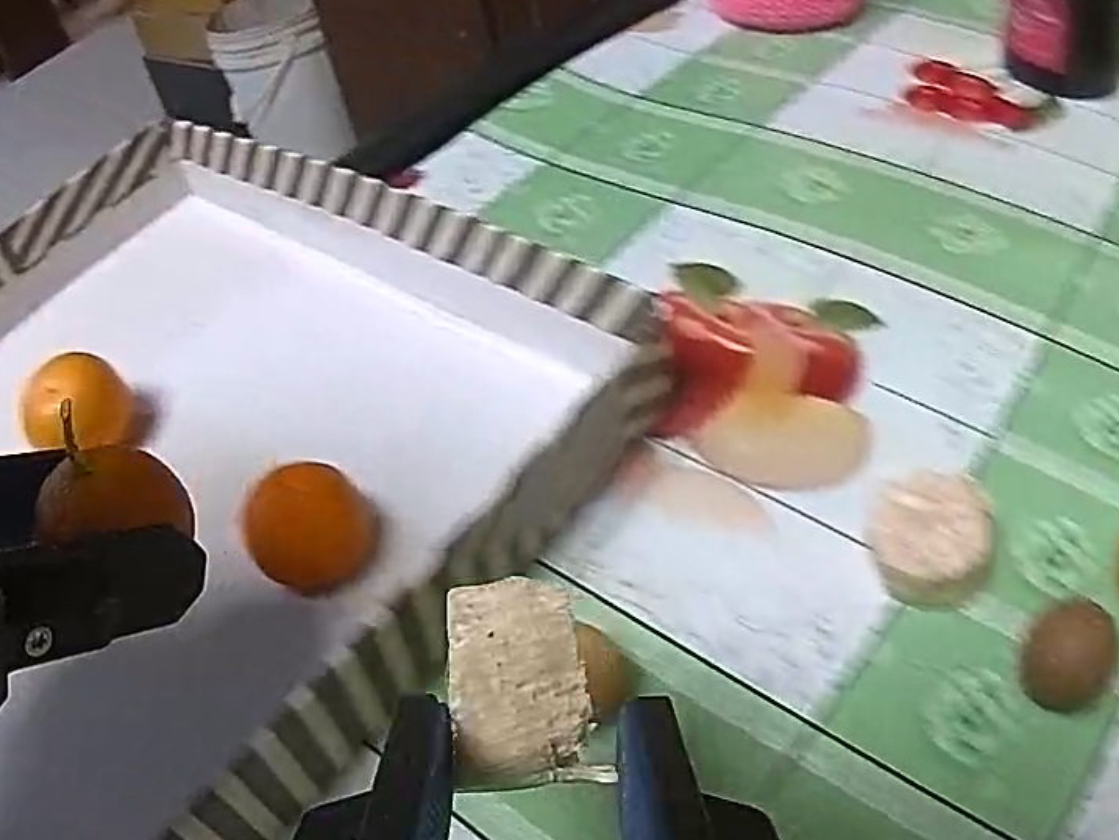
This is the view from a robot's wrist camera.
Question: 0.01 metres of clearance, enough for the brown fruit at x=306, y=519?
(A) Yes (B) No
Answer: B

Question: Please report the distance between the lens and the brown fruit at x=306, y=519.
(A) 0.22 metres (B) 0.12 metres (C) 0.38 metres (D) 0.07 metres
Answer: A

